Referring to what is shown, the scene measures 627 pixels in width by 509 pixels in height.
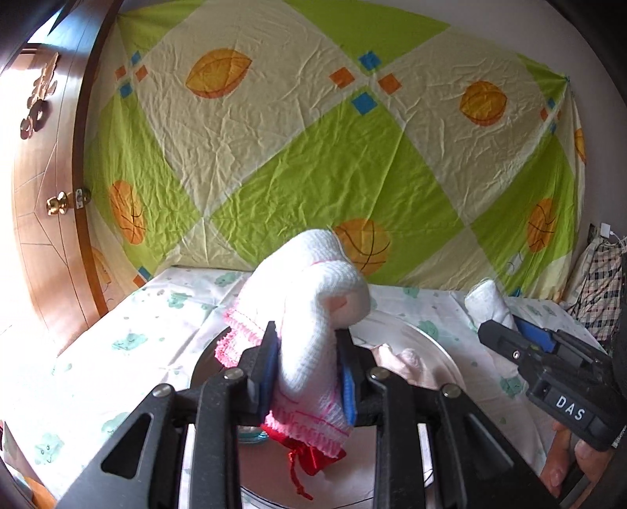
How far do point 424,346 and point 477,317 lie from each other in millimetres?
134

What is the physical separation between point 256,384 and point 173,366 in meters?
0.267

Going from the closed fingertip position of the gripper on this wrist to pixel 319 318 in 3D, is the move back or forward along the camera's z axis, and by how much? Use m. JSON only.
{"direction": "back", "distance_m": 0.036}

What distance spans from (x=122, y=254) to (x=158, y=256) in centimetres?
17.1

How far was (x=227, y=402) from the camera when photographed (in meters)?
0.061

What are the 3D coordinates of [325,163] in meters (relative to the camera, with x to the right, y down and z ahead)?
(0.034, -0.191, 0.408)

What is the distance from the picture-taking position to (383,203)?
1.409 feet

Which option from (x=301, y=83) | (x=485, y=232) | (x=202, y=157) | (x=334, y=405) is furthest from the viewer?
(x=485, y=232)

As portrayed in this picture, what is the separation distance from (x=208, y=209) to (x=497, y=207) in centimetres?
64.5

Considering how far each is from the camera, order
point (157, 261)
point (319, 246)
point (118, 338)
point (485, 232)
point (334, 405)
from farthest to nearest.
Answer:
point (157, 261)
point (485, 232)
point (118, 338)
point (319, 246)
point (334, 405)

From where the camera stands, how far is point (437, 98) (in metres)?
0.331

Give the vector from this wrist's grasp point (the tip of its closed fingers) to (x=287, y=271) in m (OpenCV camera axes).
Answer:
(-0.009, -0.033, -0.012)

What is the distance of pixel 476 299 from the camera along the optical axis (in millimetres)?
142

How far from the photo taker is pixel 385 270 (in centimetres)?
50.7

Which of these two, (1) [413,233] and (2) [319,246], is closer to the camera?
(2) [319,246]

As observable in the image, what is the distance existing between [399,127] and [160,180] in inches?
19.91

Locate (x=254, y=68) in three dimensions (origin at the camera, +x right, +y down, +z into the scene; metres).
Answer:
(-0.101, -0.386, 0.335)

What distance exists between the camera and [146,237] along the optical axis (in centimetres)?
49.7

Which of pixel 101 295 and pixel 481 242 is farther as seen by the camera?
pixel 101 295

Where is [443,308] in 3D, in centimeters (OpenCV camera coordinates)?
(29.2, 8.6, 44.5)

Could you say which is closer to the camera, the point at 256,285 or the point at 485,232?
the point at 256,285

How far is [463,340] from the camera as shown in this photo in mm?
343

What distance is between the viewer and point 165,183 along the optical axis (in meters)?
0.437

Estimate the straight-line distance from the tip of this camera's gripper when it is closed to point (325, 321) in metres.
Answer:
0.039

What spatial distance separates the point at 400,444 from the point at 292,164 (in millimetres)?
440

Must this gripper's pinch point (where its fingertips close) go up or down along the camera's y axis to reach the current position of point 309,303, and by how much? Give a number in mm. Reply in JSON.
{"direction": "up", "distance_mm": 20}

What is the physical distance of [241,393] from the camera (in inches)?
2.77
